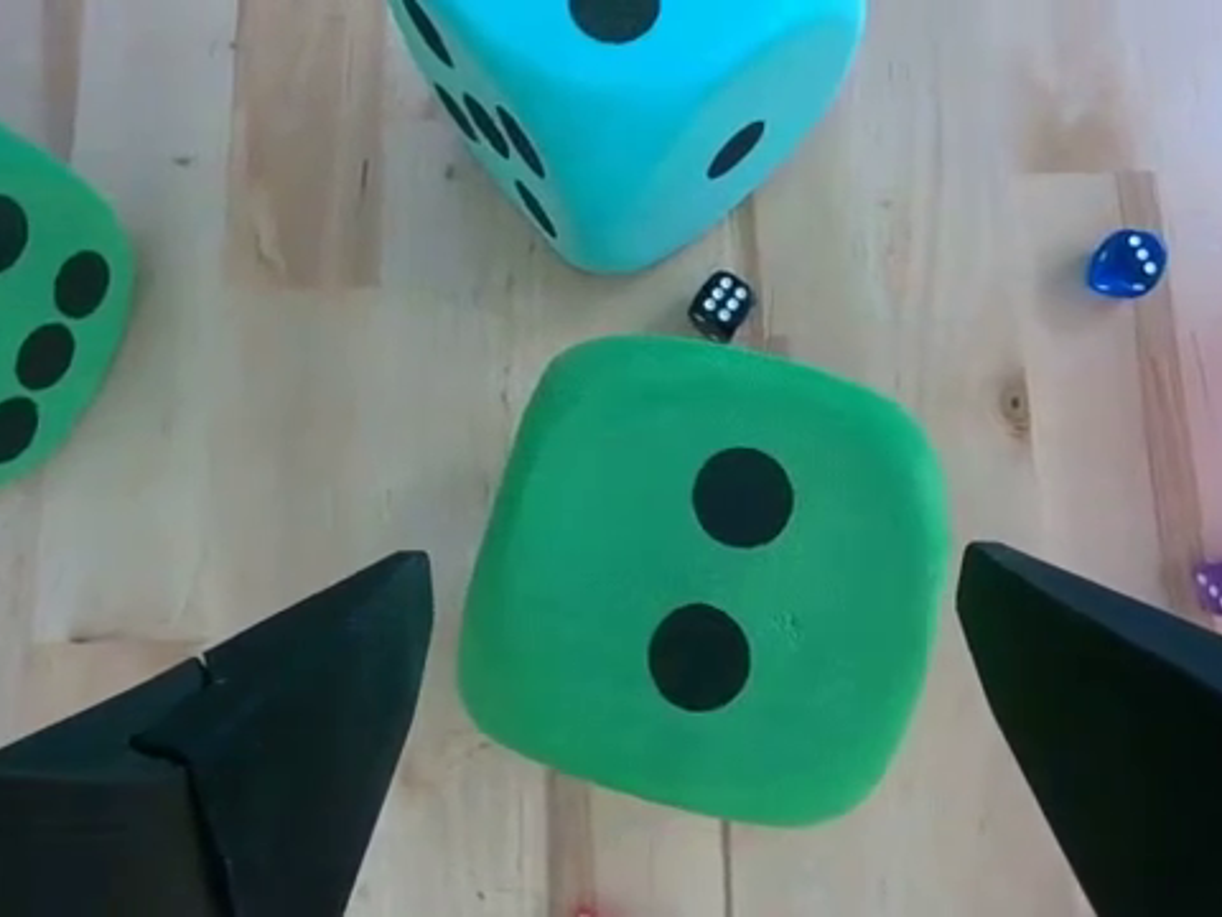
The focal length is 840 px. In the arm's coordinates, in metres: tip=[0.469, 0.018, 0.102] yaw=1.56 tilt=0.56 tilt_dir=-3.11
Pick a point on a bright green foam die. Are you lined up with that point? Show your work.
Bright green foam die: at (711, 571)
Where the gripper would land: (708, 603)
Gap right in the picture ~ 0.001 m
Gap up in the picture ~ 0.005 m
Picture right, in the arm's axes = (cos(yaw), sin(yaw)) = (cos(1.56), sin(1.56)) = (0.011, 1.000)
Picture up, in the arm's axes = (-sin(yaw), cos(yaw)) = (-1.000, 0.011)
Move = gap right * picture right + gap up * picture up = 0.001 * (0.011, 1.000) + 0.005 * (-1.000, 0.011) = (-0.005, 0.001) m
Target = tip + move = (0.469, 0.018) + (-0.005, 0.001) = (0.464, 0.019) m
Distance to move = sqrt((-0.005)**2 + 0.001**2) = 0.005 m
Lined up (within 0.02 m)? 0.005 < 0.02, so yes
